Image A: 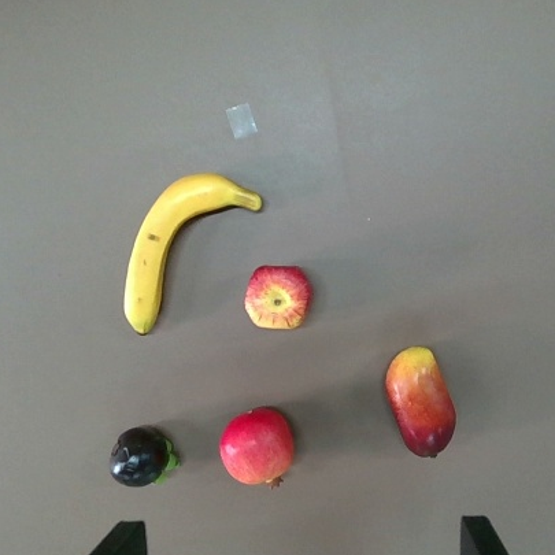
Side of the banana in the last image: left.
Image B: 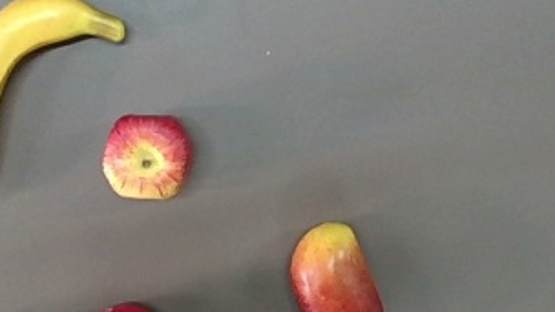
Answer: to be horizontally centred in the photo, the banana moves right.
